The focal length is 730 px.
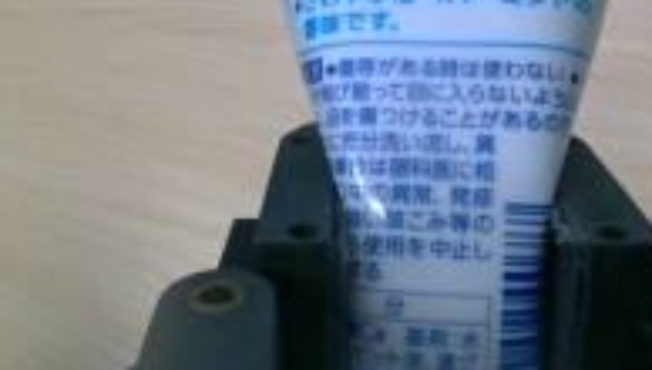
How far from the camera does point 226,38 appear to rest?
399 millimetres

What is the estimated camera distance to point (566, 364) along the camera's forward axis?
0.249 feet

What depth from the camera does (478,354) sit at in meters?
0.076

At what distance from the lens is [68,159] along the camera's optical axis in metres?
0.365

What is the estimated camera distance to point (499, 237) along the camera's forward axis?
7.1 cm

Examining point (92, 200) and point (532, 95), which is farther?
point (92, 200)

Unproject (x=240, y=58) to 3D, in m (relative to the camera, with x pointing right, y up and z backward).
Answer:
(-0.044, 0.066, -0.382)

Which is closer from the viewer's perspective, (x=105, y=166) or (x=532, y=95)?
(x=532, y=95)

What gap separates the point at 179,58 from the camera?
0.398m

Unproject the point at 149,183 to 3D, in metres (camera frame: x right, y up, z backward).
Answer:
(-0.079, 0.001, -0.335)

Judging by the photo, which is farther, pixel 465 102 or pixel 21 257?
pixel 21 257

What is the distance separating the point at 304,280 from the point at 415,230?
0.040ft

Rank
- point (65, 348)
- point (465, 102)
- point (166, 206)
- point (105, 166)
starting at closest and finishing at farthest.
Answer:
point (465, 102), point (65, 348), point (166, 206), point (105, 166)

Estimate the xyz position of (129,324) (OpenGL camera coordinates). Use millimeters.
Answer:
(-74, -52, -285)

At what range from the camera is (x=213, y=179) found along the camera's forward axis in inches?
12.82

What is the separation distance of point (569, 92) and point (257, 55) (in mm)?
321

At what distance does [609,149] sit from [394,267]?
227mm

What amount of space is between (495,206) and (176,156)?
28.7 centimetres

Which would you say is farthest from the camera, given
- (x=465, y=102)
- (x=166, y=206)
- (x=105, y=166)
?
(x=105, y=166)

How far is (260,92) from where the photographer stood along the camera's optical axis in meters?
0.358

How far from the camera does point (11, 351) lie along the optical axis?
0.959ft

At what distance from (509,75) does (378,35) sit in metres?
0.013
